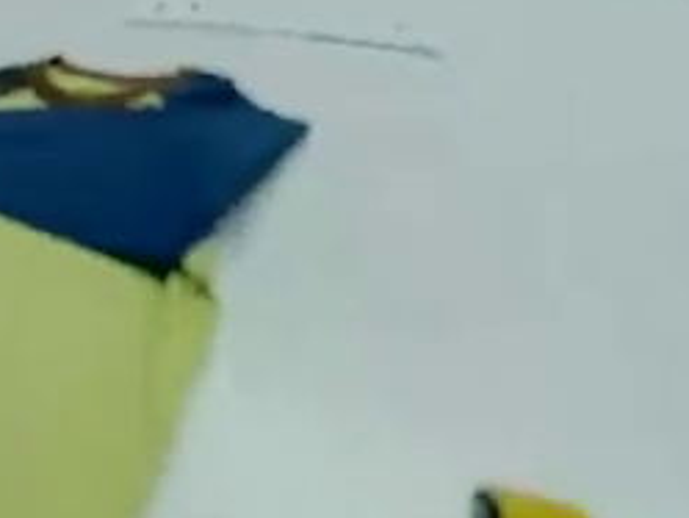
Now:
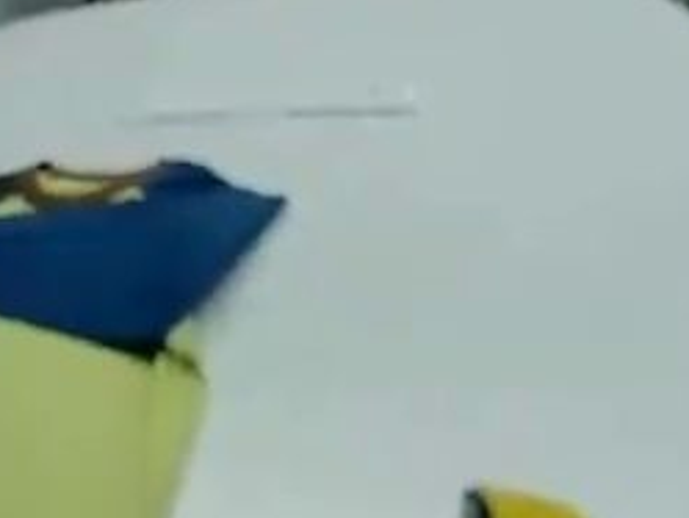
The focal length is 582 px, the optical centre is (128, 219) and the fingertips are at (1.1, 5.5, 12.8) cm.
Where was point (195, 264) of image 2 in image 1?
[212, 183]
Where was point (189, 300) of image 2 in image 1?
[205, 220]
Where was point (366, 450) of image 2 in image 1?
[373, 400]
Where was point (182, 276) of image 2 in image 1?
[199, 193]
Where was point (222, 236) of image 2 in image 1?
[242, 157]
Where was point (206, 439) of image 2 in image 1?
[215, 367]
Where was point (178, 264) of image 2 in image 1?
[195, 181]
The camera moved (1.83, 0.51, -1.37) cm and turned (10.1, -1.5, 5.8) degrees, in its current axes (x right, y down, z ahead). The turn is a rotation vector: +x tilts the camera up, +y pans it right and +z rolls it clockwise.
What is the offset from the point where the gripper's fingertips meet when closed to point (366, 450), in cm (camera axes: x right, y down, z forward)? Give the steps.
Match in image 1: (373, 400)
Lens distortion: large, but it has little effect on this depth
With the camera's turn undone = (373, 400) rotated by (-10.1, 1.5, -5.8) degrees = (434, 494)
Parallax in x = 434 - 366 = 68 px
Pixels from centre = 434 - 128 = 306 px
Depth = (focal length * move right - pixels from centre * move ahead) / parallax = (582 * 1.83 - 306 * (-1.37)) / 68 = (1065.06 - (-419.22)) / 68 = 1484.28 / 68 = 21.8 cm
Right of the camera ≈ 10.1 cm
Down from the camera ≈ 9.8 cm
From the fingertips = (right, down, depth) - fingertips = (10.1, 9.8, 21.8) - (1.1, 5.5, 12.8) = (9.0, 4.3, 9.0) cm
Between the fingers? no
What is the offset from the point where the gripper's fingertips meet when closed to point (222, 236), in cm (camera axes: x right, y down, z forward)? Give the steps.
Match in image 1: (242, 157)
Lens distortion: small
With the camera's turn undone = (242, 157) rotated by (-10.1, 1.5, -5.8) degrees = (256, 248)
Parallax in x = 256 - 222 = 34 px
Pixels from centre = 256 - 128 = 128 px
Depth = (focal length * move right - pixels from centre * move ahead) / parallax = (582 * 1.83 - 128 * (-1.37)) / 34 = (1065.06 - (-175.36)) / 34 = 1240.42 / 34 = 36.5 cm
Right of the camera = (x - centre x) * depth / focal length = (222 - 128) * 36.5 / 582 = 5.9 cm
Down from the camera = (y - centre y) * depth / focal length = (236 - 219) * 36.5 / 582 = 1.1 cm
From the fingertips = (right, down, depth) - fingertips = (5.9, 1.1, 36.5) - (1.1, 5.5, 12.8) = (4.8, -4.4, 23.7) cm
Between the fingers? no
